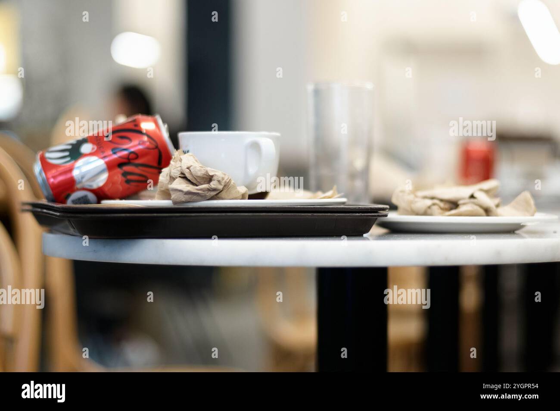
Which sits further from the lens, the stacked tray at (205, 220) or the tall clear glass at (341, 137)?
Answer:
The tall clear glass, I'd say.
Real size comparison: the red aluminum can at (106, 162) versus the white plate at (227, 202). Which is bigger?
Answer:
The white plate, in real size.
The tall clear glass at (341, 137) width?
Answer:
Looks like 7.0 centimeters.
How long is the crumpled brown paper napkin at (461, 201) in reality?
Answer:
About 13.0 centimeters, I think.
